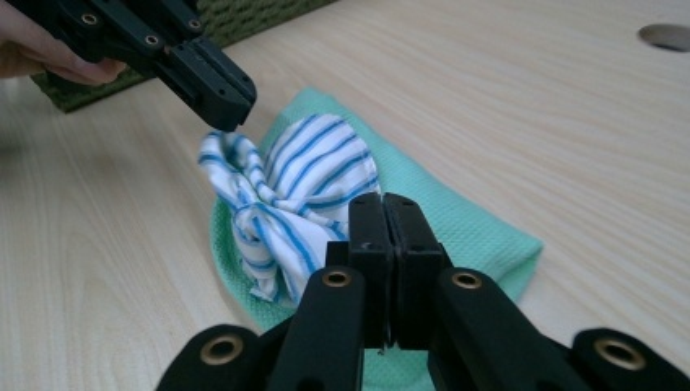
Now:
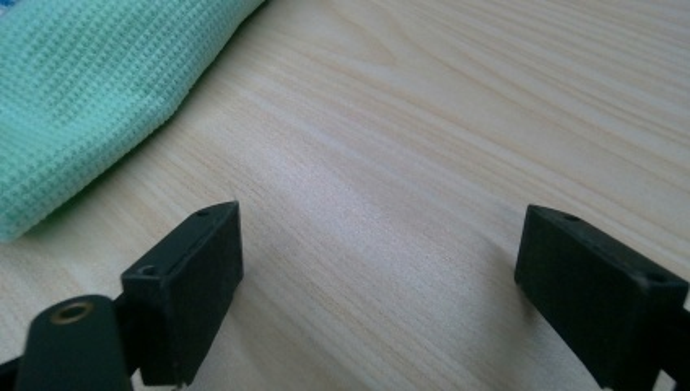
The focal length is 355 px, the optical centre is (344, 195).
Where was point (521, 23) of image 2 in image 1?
[623, 242]
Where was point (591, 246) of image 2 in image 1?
on the gripper
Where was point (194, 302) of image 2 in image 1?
on the gripper
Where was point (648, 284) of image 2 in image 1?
on the gripper
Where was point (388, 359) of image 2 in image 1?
out of view
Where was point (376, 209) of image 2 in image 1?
out of view
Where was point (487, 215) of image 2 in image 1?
out of view
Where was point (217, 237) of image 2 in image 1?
on the gripper
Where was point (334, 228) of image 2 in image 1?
out of view
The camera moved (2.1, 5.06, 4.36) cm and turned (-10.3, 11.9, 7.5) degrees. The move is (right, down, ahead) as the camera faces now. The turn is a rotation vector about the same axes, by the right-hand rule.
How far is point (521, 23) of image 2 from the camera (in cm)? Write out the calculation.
In image 1: (623, 242)
Lens distortion: small
Corrected for the turn = (623, 242) rotated by (10.3, -11.9, -7.5) degrees = (519, 148)
Disparity in y = 148 - 23 = 125 px
Pixels from centre = 148 - 195 = -47 px
Depth = (focal length * move down - pixels from centre * move ahead) / disparity = (355 * 5.06 - (-47) * 4.36) / 125 = (1796.3 - (-204.92)) / 125 = 2001.22 / 125 = 16.0 cm
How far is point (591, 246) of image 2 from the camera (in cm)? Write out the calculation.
In image 1: it moves with the camera, so can't triangulate
Estimated depth ~ 6.3 cm
